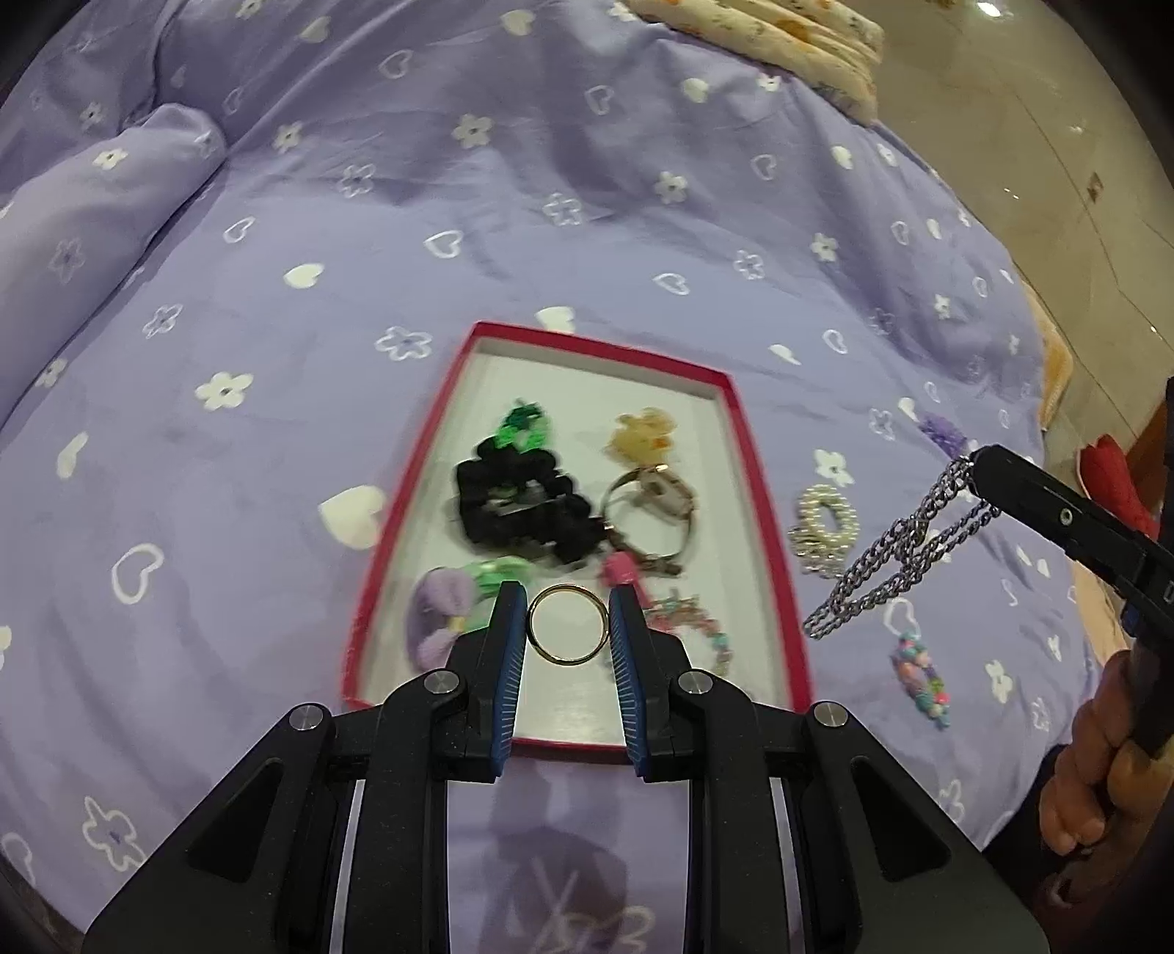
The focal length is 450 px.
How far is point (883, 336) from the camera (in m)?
0.536
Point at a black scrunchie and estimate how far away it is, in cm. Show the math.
Location: (499, 475)
Opposite edges: (456, 485), (590, 514)
Size in the image = sqrt((590 - 456)^2 + (514 - 485)^2) = 137 px
True size: about 7.4 cm
Distance from the camera = focal length * true size / size in the image = 450 * 7.4 / 137 = 24.3 cm
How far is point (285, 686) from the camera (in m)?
0.157
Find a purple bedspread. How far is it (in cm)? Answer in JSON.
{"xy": [430, 166], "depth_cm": 38.6}
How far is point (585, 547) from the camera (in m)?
0.235
